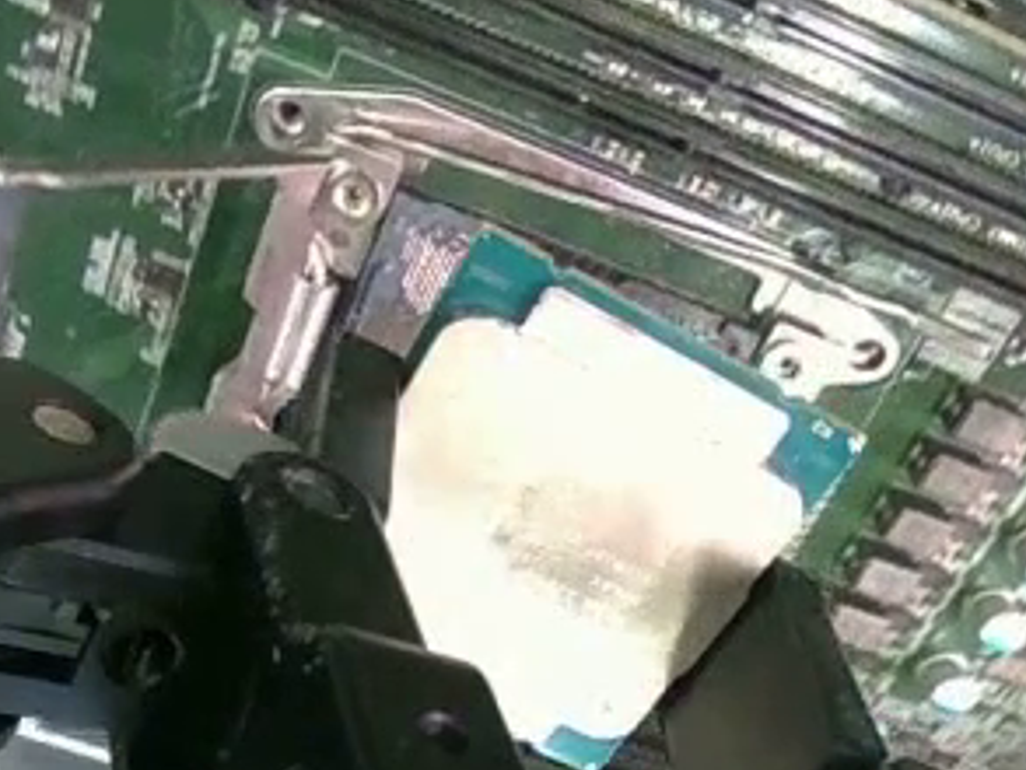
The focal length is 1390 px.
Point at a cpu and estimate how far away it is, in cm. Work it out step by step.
Location: (572, 544)
Endpoints: (404, 393), (725, 618)
Size in the image = sqrt((725 - 404)**2 + (618 - 393)**2) = 392 px
Physical size ~ 4.2 cm
Depth = focal length * physical size / size in the image = 1390 * 4.2 / 392 = 14.9 cm
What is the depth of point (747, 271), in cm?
20.7
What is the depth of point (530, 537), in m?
0.145
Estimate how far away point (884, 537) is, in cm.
22.7
